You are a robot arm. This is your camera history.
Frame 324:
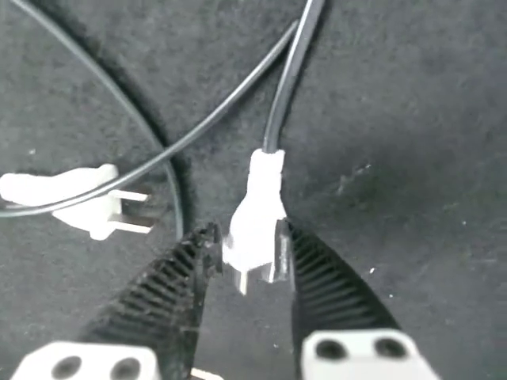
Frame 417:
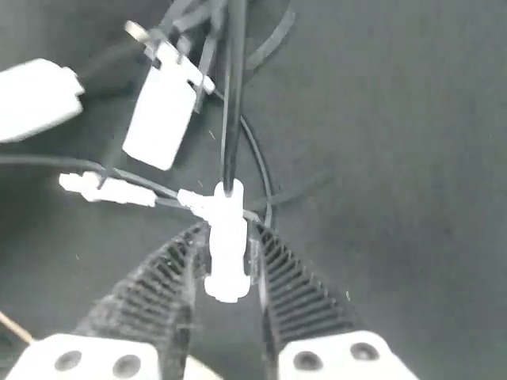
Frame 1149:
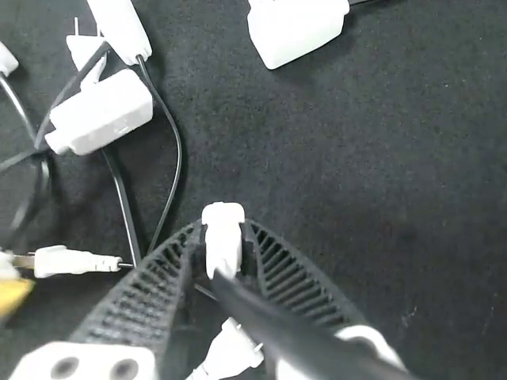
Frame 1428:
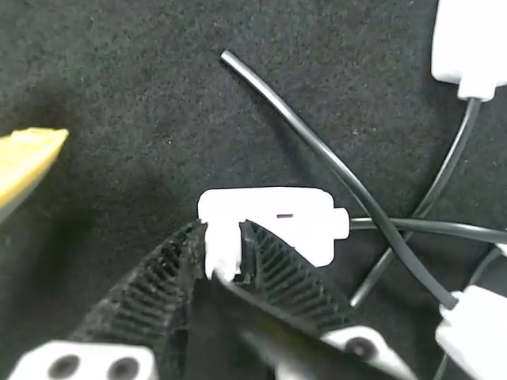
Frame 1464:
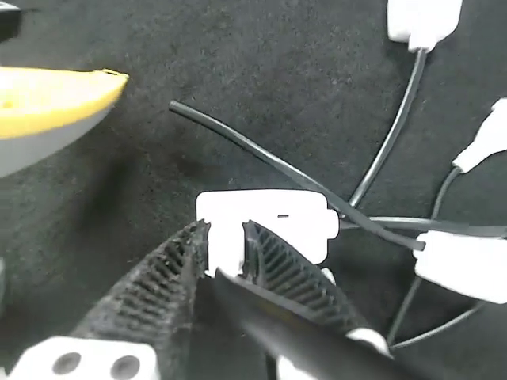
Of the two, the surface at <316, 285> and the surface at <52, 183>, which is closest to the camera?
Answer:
The surface at <316, 285>.
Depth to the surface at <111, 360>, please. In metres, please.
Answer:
0.072 m.
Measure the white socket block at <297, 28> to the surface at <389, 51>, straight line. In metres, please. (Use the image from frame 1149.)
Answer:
0.055 m.
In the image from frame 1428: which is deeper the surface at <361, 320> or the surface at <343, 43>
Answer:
The surface at <343, 43>.
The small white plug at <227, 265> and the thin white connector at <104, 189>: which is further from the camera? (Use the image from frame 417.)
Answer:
The thin white connector.
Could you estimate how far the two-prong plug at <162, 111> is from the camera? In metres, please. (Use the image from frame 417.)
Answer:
0.204 m.
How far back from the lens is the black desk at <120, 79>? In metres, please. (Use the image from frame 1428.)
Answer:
0.136 m.
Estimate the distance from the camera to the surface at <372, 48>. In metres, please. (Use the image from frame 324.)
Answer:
0.090 m.
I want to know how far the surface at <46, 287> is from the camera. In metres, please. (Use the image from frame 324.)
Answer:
0.158 m.
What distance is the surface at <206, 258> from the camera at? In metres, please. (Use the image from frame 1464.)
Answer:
0.121 m.
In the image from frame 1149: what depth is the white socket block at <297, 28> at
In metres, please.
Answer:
0.193 m.
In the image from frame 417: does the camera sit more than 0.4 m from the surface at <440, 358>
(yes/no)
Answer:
No.
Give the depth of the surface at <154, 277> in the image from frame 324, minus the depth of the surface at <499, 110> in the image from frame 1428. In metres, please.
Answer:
-0.045 m.
